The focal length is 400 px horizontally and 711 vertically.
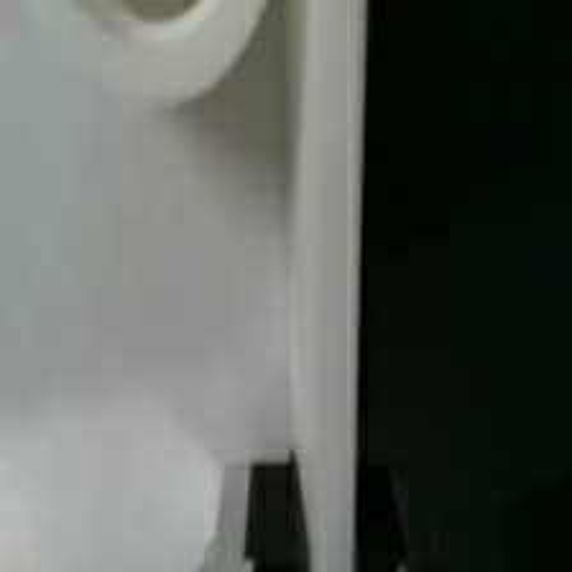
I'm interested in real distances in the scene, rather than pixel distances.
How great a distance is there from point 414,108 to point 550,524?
0.265 ft

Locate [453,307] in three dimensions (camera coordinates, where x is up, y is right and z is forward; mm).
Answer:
(-4, 39, 96)

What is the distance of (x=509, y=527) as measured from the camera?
0.111m

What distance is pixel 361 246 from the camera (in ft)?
0.296

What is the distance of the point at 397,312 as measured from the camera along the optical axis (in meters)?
0.094

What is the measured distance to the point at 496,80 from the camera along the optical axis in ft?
0.292

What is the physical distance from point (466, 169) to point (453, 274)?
0.045 ft

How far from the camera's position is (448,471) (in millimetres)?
104

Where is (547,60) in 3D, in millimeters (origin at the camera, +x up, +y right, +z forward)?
(28, 57, 90)

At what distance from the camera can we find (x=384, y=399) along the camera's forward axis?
3.84 inches

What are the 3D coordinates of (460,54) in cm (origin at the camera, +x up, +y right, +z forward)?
(2.7, 3.7, 8.7)

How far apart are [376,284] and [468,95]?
0.030 m

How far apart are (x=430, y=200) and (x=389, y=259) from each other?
1.2 centimetres

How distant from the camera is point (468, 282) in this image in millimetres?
95

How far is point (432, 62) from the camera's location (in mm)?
86

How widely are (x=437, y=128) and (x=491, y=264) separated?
0.93 inches

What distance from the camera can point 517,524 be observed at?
11.2 centimetres
